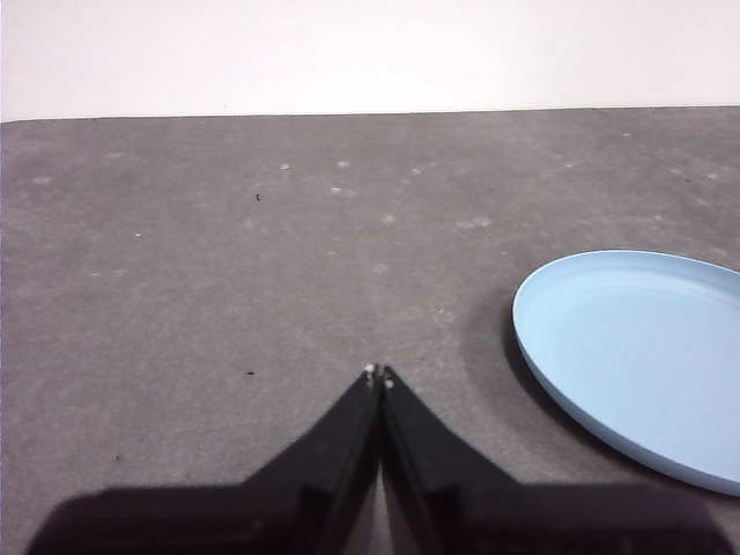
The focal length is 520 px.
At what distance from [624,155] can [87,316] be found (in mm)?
605

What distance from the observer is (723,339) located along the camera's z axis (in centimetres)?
33.4

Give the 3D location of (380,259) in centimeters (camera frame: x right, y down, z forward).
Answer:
(0.2, -1.5, 41.8)

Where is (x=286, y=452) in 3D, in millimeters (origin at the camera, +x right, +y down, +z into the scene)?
(-16, 29, 88)

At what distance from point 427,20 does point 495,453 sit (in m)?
0.640

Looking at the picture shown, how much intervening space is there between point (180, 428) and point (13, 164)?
0.454 meters

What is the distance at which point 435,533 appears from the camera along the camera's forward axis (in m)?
0.066

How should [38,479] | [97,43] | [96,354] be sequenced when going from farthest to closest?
[97,43] → [96,354] → [38,479]

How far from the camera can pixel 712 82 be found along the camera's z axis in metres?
0.853

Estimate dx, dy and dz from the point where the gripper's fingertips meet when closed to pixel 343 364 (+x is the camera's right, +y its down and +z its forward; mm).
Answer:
(-22, 22, 188)

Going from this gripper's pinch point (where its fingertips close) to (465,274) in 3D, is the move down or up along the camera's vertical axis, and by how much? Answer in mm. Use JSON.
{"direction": "up", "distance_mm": 33}

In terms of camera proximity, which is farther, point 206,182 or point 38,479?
point 206,182

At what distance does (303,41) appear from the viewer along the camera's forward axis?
711mm

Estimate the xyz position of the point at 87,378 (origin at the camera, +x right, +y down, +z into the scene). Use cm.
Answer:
(-16.3, 5.6, 29.4)

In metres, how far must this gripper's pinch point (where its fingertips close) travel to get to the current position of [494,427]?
0.171

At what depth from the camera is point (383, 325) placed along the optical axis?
0.345 metres

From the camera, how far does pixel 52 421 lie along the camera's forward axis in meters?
0.269

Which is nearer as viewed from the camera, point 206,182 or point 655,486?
point 655,486

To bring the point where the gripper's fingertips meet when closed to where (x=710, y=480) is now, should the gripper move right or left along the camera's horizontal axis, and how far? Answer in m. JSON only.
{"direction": "right", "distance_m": 0.145}

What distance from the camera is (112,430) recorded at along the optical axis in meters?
0.265

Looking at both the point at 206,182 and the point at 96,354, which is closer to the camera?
the point at 96,354

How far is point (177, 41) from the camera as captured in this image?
0.682 m

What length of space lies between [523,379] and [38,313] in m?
0.308

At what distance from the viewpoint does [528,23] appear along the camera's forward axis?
2.462 ft

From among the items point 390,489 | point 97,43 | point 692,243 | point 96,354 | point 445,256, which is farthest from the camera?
point 97,43

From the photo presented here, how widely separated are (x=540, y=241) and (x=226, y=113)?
1.631 feet

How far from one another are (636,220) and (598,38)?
0.420 metres
